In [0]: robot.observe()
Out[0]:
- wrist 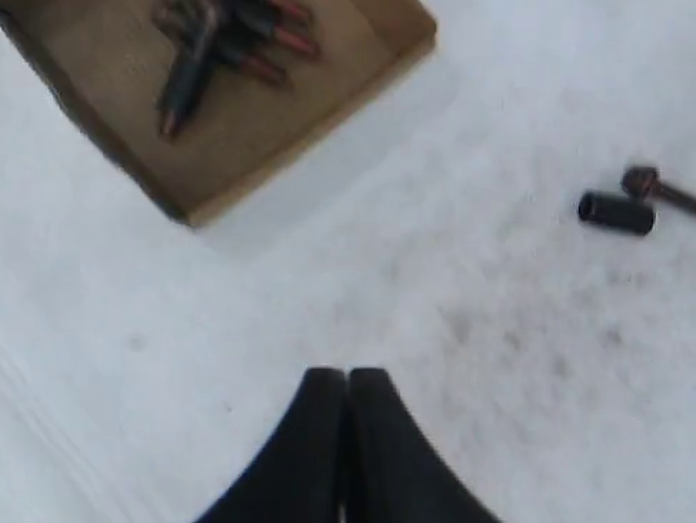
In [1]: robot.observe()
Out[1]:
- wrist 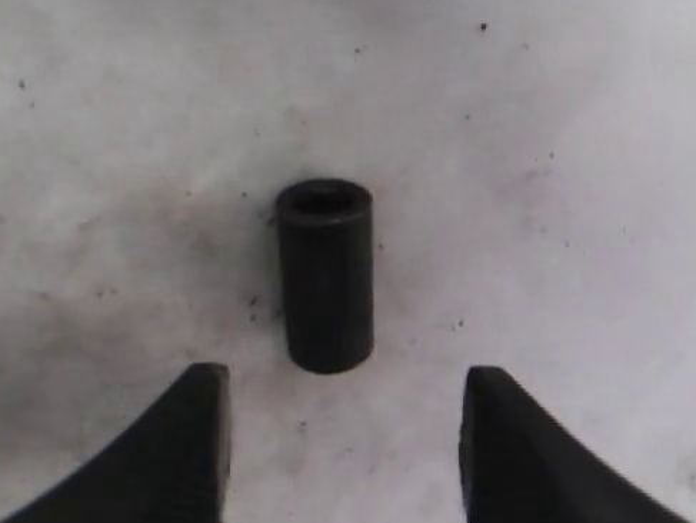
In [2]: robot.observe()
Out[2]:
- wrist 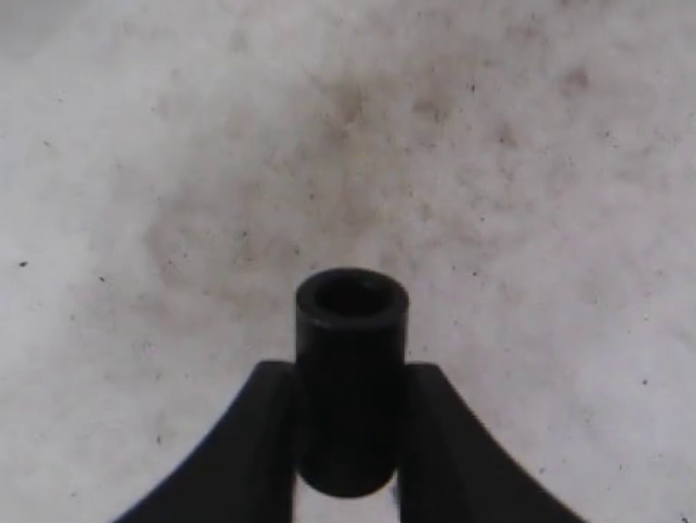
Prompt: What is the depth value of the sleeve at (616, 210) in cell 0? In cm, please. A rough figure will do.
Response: 37 centimetres

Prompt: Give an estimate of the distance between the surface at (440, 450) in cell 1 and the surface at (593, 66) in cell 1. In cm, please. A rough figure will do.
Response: 10 centimetres

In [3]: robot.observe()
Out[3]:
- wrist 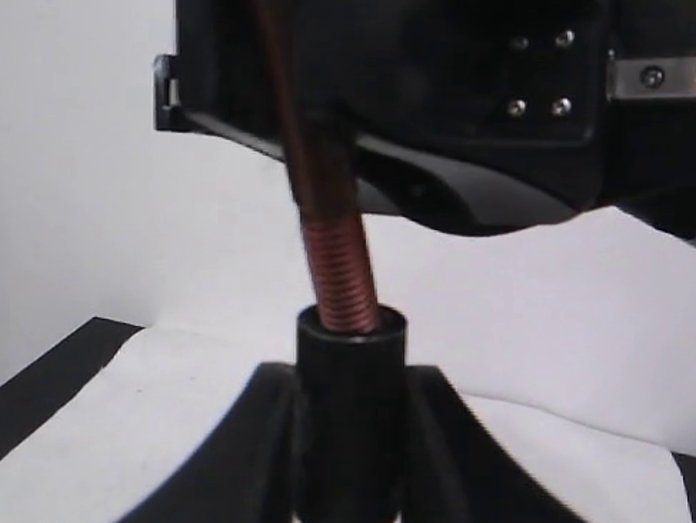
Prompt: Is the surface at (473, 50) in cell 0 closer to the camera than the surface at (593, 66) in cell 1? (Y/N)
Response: N

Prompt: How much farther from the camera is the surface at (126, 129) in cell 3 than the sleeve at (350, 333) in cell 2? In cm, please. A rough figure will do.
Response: 61 centimetres

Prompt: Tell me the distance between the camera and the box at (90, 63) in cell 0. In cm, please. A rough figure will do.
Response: 35 centimetres

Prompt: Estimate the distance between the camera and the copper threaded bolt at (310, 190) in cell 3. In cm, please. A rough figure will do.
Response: 9 centimetres

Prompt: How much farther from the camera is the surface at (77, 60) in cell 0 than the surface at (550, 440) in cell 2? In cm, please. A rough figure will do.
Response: 11 centimetres

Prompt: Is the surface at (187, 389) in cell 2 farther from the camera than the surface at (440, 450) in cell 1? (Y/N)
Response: Y

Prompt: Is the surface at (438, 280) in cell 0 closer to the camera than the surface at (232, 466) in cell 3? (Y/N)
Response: N

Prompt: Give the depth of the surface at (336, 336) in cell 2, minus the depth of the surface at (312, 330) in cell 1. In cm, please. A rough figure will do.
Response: -3 centimetres

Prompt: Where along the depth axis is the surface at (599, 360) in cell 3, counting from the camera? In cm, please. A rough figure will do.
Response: 72 centimetres

